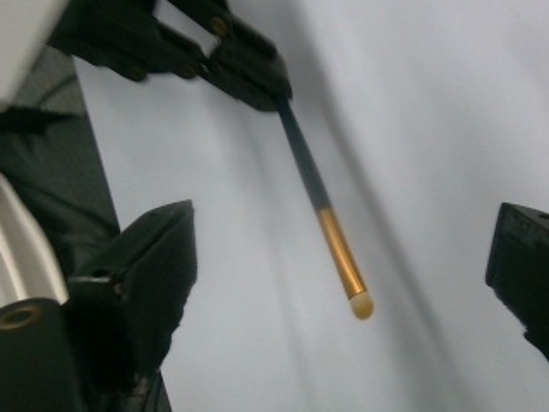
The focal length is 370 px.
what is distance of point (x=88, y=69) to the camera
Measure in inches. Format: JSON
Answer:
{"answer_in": 11.7}
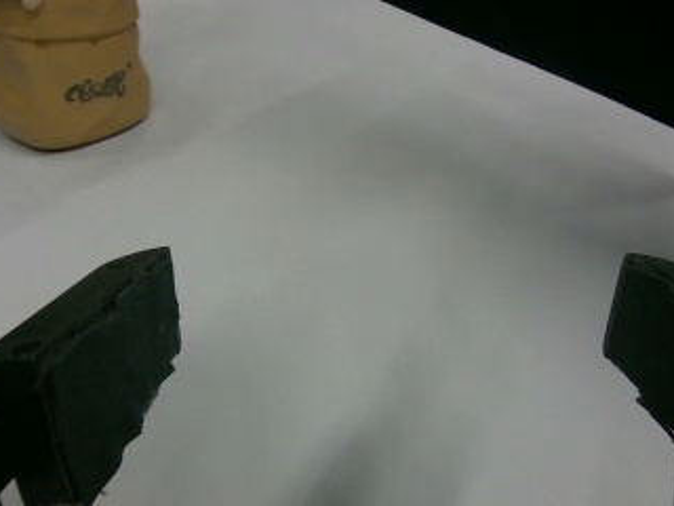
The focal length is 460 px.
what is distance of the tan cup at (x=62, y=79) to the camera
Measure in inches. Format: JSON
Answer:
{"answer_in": 8.9}
